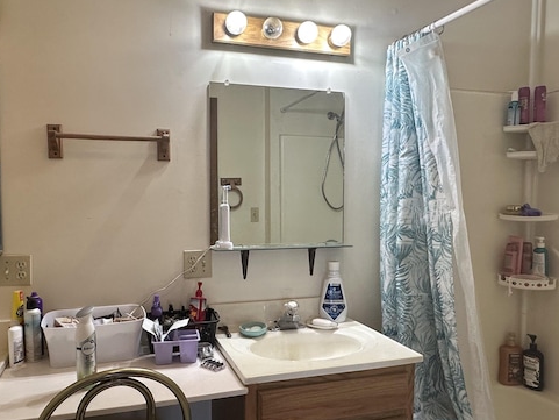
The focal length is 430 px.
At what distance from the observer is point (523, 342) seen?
91.9 inches

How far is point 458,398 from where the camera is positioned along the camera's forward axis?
176 cm

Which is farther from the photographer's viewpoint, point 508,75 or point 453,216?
point 508,75

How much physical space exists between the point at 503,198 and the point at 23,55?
2.31m

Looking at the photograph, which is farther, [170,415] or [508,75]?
[508,75]

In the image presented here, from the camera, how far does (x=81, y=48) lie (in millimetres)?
1629

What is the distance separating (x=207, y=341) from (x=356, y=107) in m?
1.24

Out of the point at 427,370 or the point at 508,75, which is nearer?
the point at 427,370

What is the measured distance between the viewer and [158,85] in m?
1.73

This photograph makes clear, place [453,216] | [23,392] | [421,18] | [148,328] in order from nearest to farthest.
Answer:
1. [23,392]
2. [148,328]
3. [453,216]
4. [421,18]

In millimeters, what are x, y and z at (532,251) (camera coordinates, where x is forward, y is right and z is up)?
(2257, 1280, -215)

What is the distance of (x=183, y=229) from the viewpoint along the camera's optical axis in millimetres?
1782

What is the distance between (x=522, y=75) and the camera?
2.33m

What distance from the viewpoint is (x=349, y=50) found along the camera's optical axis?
6.53ft

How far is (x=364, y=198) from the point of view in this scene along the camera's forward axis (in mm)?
2072

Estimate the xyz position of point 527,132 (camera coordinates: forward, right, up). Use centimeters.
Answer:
(224, 123, 39)

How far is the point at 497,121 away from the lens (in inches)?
90.2

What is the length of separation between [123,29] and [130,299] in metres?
1.08

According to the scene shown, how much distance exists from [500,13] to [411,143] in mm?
970

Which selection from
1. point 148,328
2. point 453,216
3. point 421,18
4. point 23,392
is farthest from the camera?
point 421,18

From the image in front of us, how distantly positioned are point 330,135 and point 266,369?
42.7 inches

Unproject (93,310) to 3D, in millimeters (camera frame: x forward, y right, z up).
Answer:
(1527, -686, -369)

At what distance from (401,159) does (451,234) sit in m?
0.39
